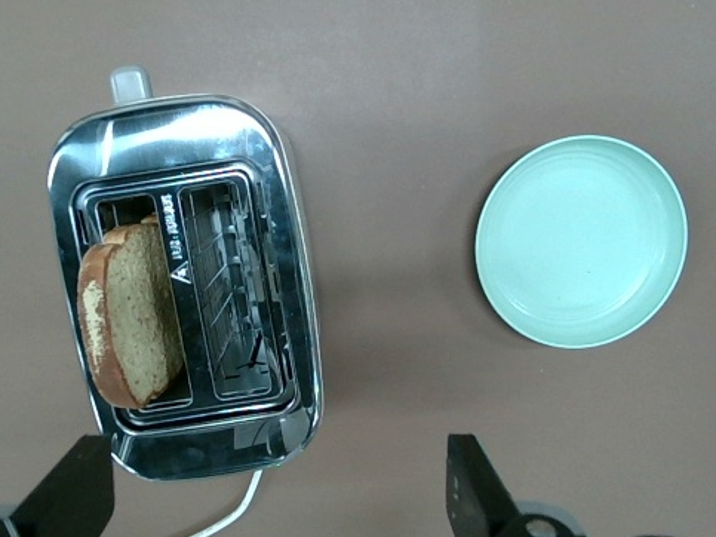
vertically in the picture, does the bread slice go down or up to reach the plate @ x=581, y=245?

up

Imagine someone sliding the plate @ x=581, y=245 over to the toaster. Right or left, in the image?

left

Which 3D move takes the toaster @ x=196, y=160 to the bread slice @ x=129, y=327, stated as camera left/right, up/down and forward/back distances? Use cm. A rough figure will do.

left 4 cm; down 10 cm; back 1 cm

